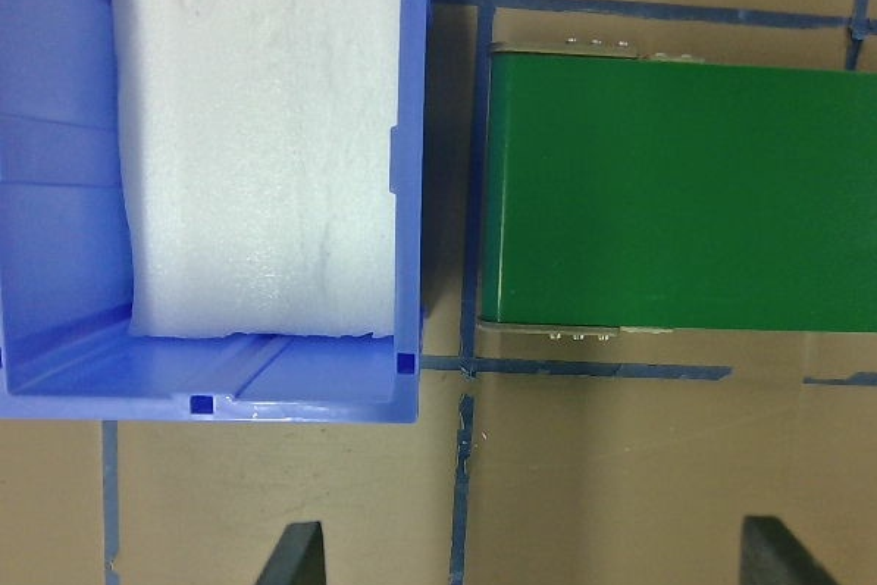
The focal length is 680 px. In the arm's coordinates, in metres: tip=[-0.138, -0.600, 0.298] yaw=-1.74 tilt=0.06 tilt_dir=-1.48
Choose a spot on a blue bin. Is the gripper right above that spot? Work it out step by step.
Blue bin: at (74, 362)
Spot straight below the gripper: (469, 332)
Gap right in the picture ≈ -0.216 m
Gap up in the picture ≈ 0.003 m
Picture right, in the arm's axes = (cos(yaw), sin(yaw)) = (cos(-1.74), sin(-1.74)) = (-0.168, -0.986)
Picture up, in the arm's axes = (-sin(yaw), cos(yaw)) = (0.986, -0.168)
Move = gap right × picture right + gap up × picture up = -0.216 × (-0.168, -0.986) + 0.003 × (0.986, -0.168) = (0.039, 0.212) m
Target = tip + move = (-0.138, -0.600) + (0.039, 0.212) = (-0.099, -0.388) m
Distance to move = √(0.039² + 0.212²) = 0.216 m
Lined up (within 0.02 m)? 0.216 ≥ 0.02, so no
